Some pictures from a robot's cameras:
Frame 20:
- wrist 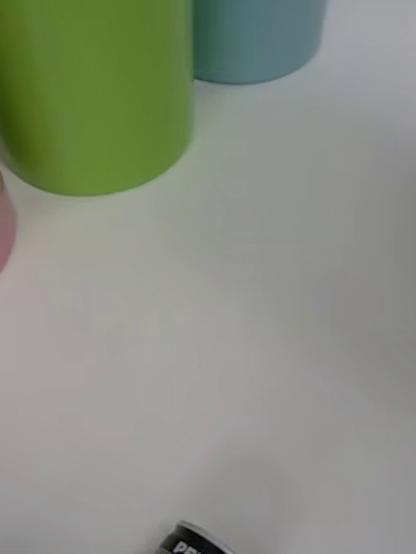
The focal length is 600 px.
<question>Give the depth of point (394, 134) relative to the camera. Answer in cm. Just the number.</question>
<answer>46.6</answer>
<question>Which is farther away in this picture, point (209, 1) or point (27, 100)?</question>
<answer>point (209, 1)</answer>
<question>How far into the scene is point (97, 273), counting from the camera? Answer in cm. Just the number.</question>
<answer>39.1</answer>
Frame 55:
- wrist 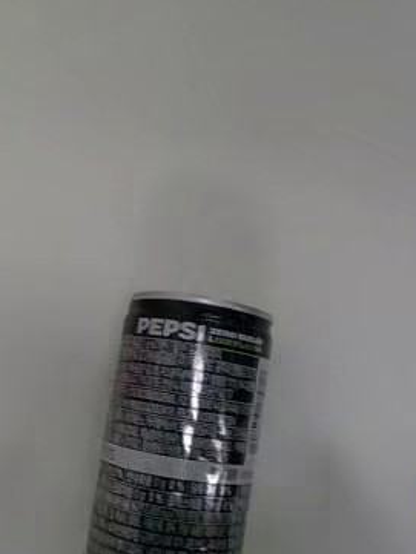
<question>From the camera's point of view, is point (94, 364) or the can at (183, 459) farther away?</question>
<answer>point (94, 364)</answer>
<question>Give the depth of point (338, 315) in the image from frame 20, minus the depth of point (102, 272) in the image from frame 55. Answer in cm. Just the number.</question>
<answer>11.9</answer>
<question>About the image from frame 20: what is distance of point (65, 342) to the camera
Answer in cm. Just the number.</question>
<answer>35.9</answer>
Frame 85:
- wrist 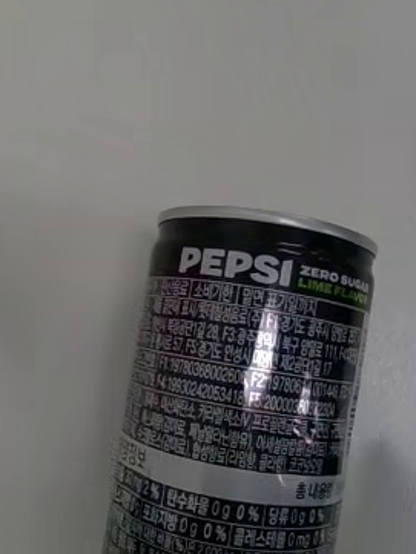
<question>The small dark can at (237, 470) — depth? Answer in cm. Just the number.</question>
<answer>11.6</answer>
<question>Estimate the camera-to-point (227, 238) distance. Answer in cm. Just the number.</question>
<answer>12.4</answer>
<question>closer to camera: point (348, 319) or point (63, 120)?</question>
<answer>point (348, 319)</answer>
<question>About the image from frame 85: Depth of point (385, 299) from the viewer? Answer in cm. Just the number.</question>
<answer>16.3</answer>
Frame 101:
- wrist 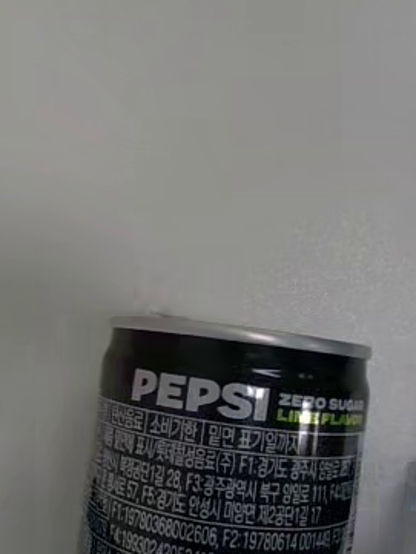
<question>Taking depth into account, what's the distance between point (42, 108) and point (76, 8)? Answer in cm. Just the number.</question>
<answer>2.7</answer>
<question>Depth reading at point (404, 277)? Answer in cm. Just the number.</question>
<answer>14.2</answer>
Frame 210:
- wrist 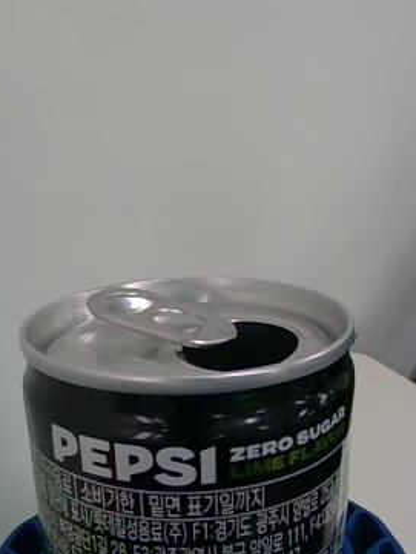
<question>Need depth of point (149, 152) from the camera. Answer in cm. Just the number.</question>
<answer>29.1</answer>
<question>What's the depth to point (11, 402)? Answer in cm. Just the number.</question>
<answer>29.2</answer>
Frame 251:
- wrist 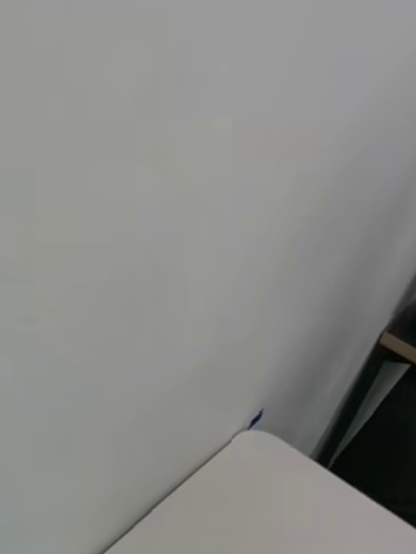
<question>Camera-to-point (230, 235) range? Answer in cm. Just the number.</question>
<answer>45.5</answer>
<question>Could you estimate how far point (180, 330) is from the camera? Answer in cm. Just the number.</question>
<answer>45.8</answer>
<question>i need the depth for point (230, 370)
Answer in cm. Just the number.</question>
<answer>59.0</answer>
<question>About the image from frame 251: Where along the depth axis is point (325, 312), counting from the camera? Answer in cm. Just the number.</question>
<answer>78.8</answer>
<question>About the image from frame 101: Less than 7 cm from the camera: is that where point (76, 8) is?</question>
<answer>no</answer>
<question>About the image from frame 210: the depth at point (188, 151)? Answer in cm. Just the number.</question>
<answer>31.4</answer>
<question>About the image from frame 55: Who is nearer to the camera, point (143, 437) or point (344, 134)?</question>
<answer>point (143, 437)</answer>
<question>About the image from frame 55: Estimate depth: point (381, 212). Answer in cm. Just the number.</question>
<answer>23.6</answer>
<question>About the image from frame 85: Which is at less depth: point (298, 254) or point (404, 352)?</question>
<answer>point (298, 254)</answer>
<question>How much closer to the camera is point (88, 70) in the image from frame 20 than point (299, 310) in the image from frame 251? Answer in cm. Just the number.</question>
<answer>33.7</answer>
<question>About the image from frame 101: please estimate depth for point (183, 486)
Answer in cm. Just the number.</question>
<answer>9.6</answer>
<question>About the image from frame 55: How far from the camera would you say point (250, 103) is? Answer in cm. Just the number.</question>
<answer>25.2</answer>
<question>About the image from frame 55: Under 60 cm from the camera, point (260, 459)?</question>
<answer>yes</answer>
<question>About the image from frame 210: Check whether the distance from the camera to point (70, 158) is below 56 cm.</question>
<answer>yes</answer>
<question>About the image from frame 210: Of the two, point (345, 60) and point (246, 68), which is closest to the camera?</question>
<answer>point (246, 68)</answer>
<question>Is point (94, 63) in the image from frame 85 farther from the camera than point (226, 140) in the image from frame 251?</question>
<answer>no</answer>
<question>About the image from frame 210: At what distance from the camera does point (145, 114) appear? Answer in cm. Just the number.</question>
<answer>27.7</answer>
